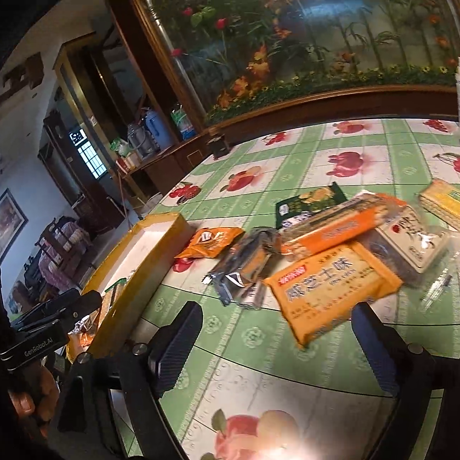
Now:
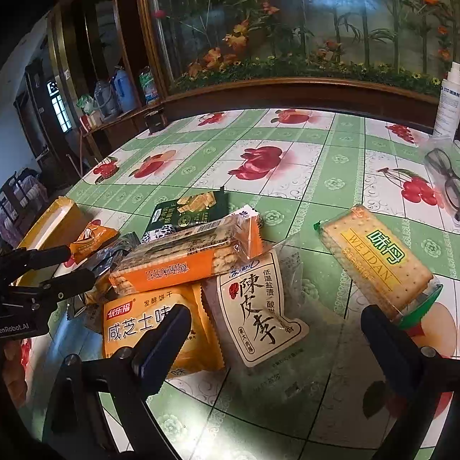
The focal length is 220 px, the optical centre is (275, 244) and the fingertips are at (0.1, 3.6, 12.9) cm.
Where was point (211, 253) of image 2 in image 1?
[373, 209]
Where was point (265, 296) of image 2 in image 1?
[419, 225]
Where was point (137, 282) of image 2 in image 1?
[313, 244]
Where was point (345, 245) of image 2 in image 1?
[438, 201]
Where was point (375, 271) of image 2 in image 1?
out of view
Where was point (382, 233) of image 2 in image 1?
[456, 191]
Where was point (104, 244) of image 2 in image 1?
[236, 239]
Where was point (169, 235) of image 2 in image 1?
[314, 216]
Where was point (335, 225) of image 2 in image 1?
[427, 192]
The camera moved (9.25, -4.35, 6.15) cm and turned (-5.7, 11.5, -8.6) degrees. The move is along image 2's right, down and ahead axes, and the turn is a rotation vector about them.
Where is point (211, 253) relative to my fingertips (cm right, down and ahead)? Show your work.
Same point in image 1: (373, 209)
Lens distortion: too large to triangulate
Depth ~ 12.6 cm
Right of the camera = (x - centre x) * depth / focal length = (211 - 275) * 12.6 / 220 = -3.7 cm
Down from the camera = (y - centre y) * depth / focal length = (253 - 244) * 12.6 / 220 = 0.5 cm
From the fingertips = (right, down, depth) - fingertips = (-3.7, 0.5, 12.6) - (0.1, 3.6, 12.9) = (-3.8, -3.1, -0.3) cm
Between the fingers? no
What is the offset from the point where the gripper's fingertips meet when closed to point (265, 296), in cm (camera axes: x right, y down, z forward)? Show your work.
Same point in image 1: (419, 225)
Lens distortion: too large to triangulate
Depth ~ 11.0 cm
Right of the camera = (x - centre x) * depth / focal length = (265 - 275) * 11.0 / 220 = -0.5 cm
Down from the camera = (y - centre y) * depth / focal length = (296 - 244) * 11.0 / 220 = 2.6 cm
From the fingertips = (right, down, depth) - fingertips = (-0.5, 2.6, 11.0) - (0.1, 3.6, 12.9) = (-0.6, -1.0, -1.9) cm
Between the fingers? maybe
